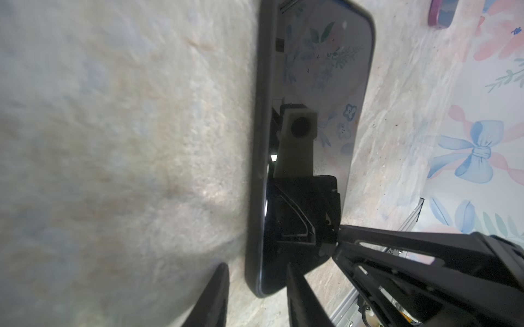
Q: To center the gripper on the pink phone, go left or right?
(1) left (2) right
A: 2
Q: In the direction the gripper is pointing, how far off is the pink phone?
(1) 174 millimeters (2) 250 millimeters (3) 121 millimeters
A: 1
